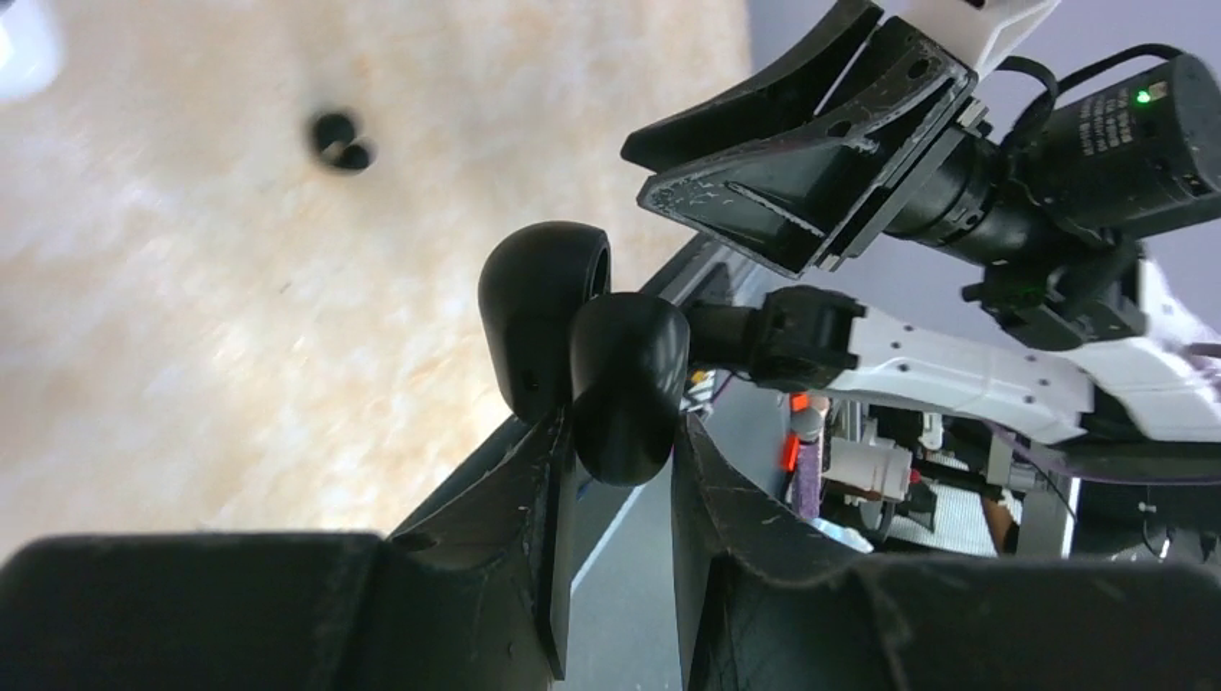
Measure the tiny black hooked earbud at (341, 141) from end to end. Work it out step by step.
Real size ~ 2.4 cm
Opposite edges: (341, 113), (341, 170)
Size in the image = 170 - 113 = 57 px
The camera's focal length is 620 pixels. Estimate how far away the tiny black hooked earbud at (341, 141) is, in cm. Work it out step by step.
Depth = focal length * real size / size in the image = 620 * 2.4 / 57 = 26.1 cm
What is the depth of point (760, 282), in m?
0.78
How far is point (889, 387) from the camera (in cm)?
51.1
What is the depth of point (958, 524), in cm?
416.0
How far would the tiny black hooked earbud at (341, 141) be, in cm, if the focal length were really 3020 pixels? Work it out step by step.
Depth = focal length * real size / size in the image = 3020 * 2.4 / 57 = 127.2 cm
